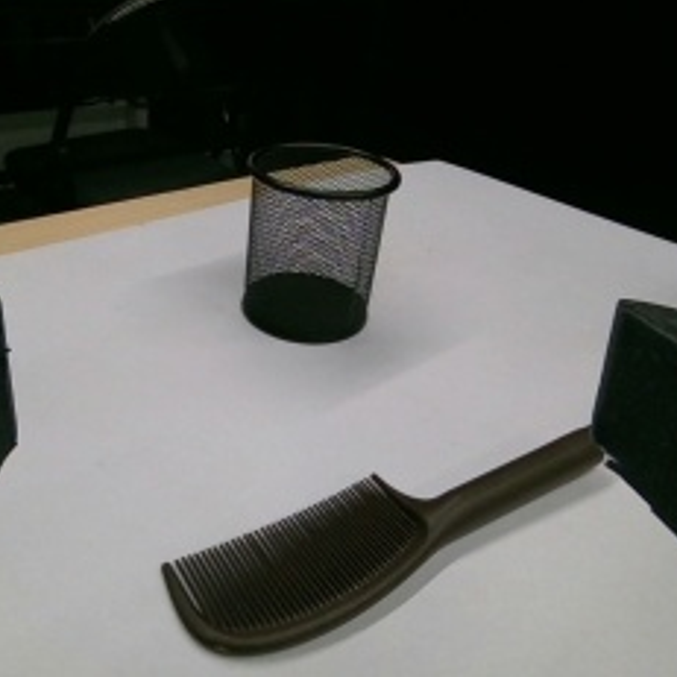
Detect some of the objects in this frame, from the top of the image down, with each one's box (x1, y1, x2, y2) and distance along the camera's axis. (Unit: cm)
black mesh pen holder: [243, 144, 402, 343]; 34.8 cm
dark brown comb: [161, 428, 604, 654]; 24.7 cm

